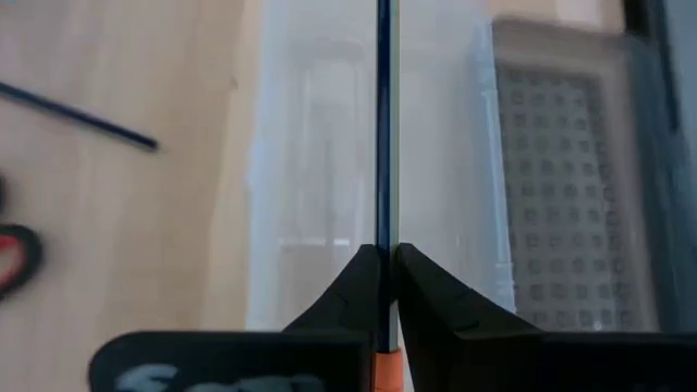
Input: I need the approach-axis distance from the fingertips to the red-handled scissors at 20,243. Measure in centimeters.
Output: around 5.0 cm
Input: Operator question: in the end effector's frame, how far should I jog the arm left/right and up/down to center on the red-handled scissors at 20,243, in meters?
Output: left 0.166 m, down 0.022 m
